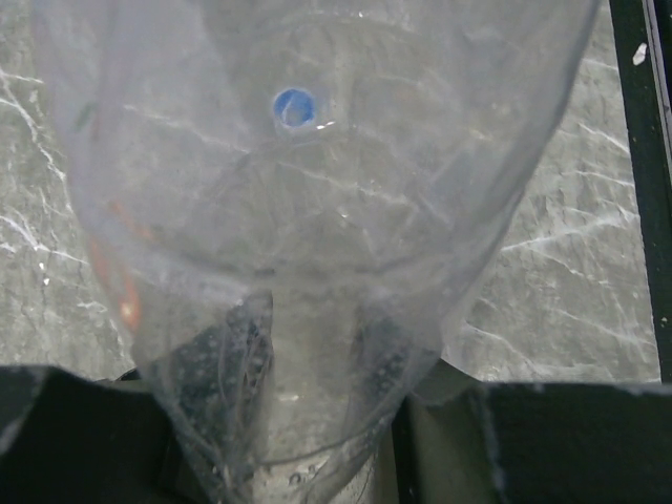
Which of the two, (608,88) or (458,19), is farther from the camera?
(458,19)

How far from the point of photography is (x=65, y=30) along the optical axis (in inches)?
11.71

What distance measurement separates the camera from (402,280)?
0.799ft

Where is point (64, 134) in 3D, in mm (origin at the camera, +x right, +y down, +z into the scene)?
(-188, -83, 283)

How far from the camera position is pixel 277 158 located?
0.900 ft

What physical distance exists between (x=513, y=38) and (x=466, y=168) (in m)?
0.095

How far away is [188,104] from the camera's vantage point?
0.294m

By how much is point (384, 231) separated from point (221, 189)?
0.371ft

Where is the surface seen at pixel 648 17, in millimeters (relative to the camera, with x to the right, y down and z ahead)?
(197, -149, 255)

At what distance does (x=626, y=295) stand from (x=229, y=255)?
23.3 centimetres

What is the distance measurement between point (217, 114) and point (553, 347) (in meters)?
0.261

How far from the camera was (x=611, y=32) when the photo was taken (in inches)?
10.00

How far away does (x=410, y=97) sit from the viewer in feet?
0.894

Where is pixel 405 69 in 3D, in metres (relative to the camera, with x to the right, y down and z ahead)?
(0.048, -0.125, 0.276)

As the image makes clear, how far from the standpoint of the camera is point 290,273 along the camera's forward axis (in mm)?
251

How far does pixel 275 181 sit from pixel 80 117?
15.1 cm

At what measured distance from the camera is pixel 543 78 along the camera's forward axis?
25.9cm

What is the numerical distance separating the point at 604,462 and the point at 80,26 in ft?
1.259

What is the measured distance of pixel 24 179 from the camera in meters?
0.273

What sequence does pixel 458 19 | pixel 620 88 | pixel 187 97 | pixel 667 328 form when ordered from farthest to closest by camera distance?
pixel 187 97, pixel 458 19, pixel 620 88, pixel 667 328

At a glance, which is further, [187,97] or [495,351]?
[187,97]

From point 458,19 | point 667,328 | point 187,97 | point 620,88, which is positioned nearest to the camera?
point 667,328

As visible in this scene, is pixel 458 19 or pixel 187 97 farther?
pixel 187 97
